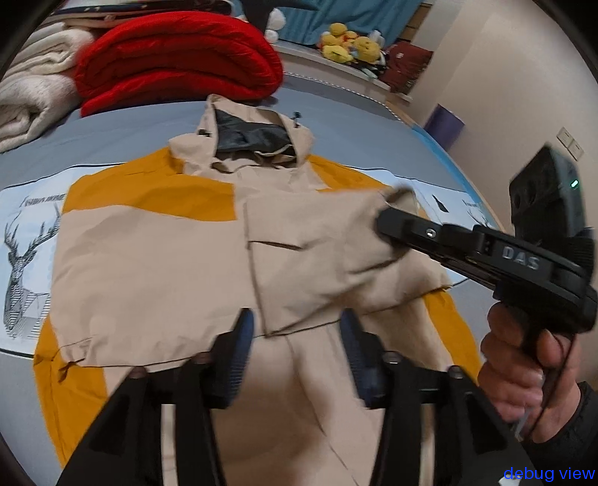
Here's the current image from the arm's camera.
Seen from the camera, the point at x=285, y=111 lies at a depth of 543 millimetres.
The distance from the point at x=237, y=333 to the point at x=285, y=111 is 619 millimetres.
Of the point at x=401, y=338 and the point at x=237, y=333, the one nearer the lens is the point at x=237, y=333.
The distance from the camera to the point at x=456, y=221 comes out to 540 millimetres.
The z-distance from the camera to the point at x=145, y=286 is 190 millimetres.
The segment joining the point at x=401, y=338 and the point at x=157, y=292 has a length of 294 millimetres.
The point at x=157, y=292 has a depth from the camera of 194 millimetres.
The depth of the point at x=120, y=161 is 281 millimetres.
